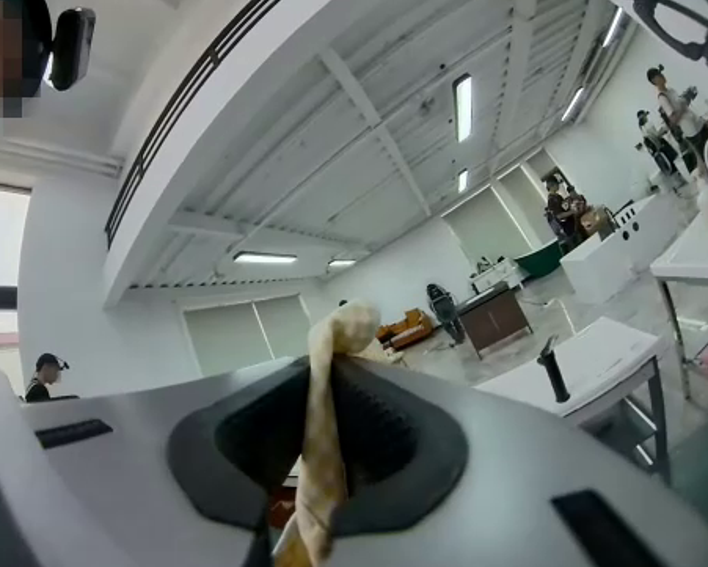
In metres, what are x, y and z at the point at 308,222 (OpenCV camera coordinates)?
(-0.696, -0.933, 3.488)

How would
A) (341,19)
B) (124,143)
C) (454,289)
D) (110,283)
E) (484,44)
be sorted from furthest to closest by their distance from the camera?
(454,289), (124,143), (110,283), (484,44), (341,19)

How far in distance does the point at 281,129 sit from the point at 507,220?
5.136 meters

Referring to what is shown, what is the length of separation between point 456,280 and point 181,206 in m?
5.316

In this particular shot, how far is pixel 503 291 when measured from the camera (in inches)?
112.56

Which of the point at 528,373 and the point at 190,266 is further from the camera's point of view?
the point at 190,266

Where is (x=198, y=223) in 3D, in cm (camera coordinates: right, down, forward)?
(-154.3, -55.0, 199.5)

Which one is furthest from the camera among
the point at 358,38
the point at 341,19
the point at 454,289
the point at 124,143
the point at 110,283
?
the point at 454,289

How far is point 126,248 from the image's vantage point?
5.485 ft

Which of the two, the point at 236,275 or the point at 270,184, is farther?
the point at 236,275

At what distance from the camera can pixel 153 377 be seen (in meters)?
2.566

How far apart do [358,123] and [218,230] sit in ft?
6.007

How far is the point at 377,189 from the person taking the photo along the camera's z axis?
3.505 m

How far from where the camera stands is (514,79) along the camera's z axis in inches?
80.01

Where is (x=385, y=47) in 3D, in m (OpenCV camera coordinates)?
(0.298, -1.764, 1.266)

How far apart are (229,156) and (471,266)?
204.40 inches

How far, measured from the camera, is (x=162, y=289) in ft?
10.246

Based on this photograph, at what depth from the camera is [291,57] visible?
89.0cm

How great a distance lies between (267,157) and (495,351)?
11.694 ft

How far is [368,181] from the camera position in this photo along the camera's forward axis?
3142mm

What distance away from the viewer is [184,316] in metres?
3.354

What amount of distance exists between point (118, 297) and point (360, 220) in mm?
4091

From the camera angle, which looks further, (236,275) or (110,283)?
(236,275)
